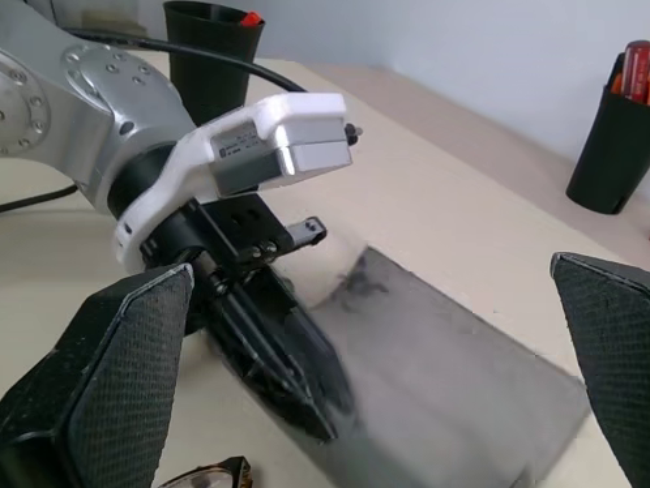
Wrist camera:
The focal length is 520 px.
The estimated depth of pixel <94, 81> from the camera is 21 cm.
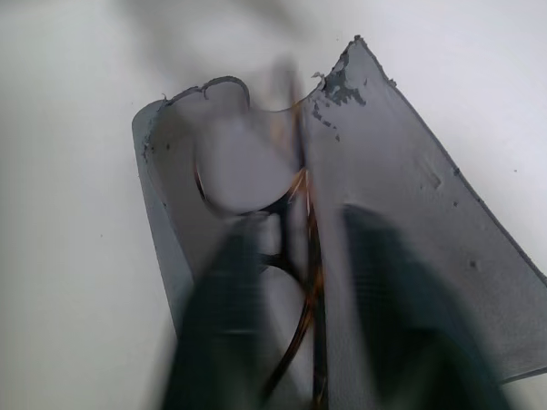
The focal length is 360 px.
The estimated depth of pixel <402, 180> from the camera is 13 cm.
